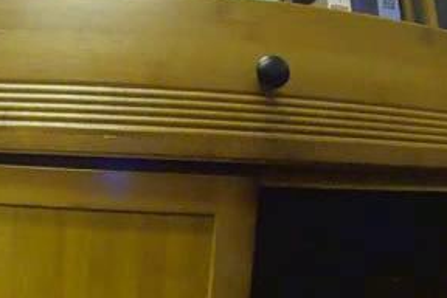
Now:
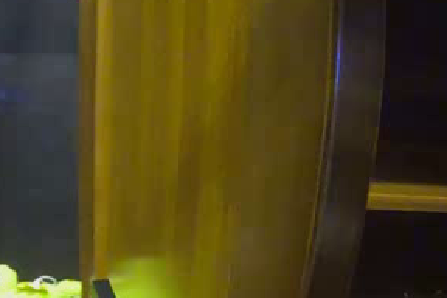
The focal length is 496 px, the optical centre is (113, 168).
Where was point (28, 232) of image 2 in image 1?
out of view
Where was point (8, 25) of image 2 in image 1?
out of view
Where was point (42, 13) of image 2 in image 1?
out of view
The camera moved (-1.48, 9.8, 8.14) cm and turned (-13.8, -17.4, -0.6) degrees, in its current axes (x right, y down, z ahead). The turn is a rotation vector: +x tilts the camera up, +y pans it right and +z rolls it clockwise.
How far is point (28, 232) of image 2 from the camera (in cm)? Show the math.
Match in image 1: out of view, so can't triangulate
Estimated depth ≈ 78.0 cm
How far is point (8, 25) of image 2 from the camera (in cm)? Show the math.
Match in image 1: out of view, so can't triangulate
Estimated depth ≈ 70.8 cm
